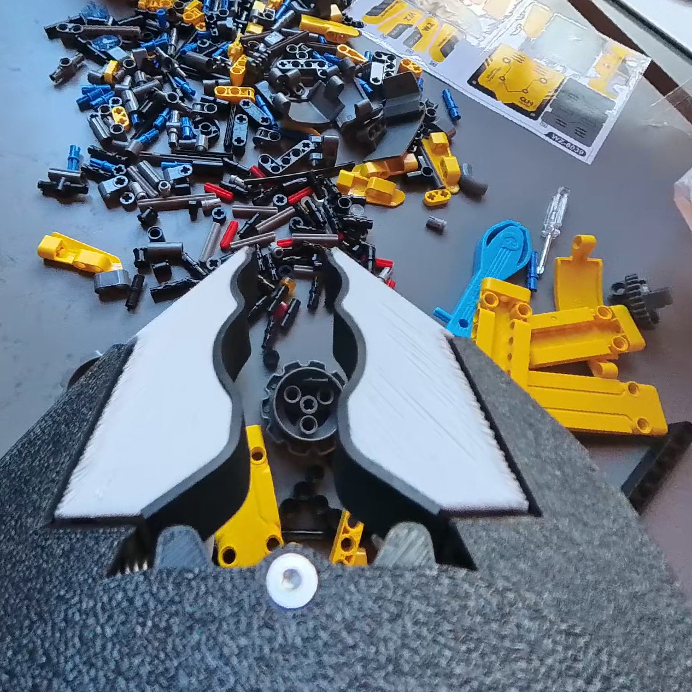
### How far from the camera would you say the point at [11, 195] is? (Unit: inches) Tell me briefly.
In this image, the depth of the point at [11, 195] is roughly 8 inches.

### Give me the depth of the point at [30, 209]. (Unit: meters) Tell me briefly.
The z-distance from the camera to the point at [30, 209] is 0.20 meters.

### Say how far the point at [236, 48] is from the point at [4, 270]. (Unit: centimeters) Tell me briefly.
Taking depth into account, the point at [236, 48] and the point at [4, 270] are 18 centimeters apart.

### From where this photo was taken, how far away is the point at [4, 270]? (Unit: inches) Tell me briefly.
Along the camera's viewing axis, the point at [4, 270] is 7 inches out.

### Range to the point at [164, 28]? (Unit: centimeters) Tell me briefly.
Relative to the camera, the point at [164, 28] sits at a depth of 24 centimeters.

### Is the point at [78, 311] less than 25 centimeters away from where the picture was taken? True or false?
true

